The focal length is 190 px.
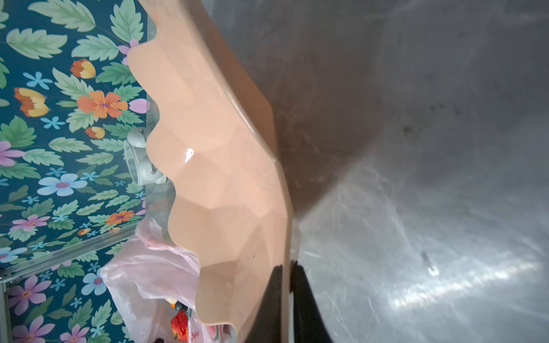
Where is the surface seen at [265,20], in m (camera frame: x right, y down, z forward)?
(-0.019, -0.119, 0.167)

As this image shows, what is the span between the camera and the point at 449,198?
0.10m

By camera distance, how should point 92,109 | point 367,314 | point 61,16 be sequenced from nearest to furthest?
point 367,314
point 61,16
point 92,109

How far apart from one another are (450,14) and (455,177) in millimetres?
75

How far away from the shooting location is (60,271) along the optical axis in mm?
676

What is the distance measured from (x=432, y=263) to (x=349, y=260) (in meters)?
0.06

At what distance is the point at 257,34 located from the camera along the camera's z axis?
176 mm

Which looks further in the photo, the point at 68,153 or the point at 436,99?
the point at 68,153

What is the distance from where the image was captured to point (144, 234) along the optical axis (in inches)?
11.52

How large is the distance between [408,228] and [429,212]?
0.02 metres

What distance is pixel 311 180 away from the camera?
6.57 inches

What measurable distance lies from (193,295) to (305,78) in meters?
0.33

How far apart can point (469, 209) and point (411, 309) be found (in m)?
0.08

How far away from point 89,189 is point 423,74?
820mm

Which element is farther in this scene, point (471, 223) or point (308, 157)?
point (308, 157)

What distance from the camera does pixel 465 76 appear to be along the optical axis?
9.2 cm

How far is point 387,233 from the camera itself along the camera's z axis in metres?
0.13

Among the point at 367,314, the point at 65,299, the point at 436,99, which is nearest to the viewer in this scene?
the point at 436,99

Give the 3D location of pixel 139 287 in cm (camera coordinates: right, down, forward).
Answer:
(-21.8, 16.8, 28.3)

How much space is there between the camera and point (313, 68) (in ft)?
0.47

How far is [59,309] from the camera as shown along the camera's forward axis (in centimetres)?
63.3

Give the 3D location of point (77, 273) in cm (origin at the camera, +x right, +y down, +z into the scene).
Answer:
(-75.5, 36.3, 69.2)

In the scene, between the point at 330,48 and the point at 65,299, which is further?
the point at 65,299
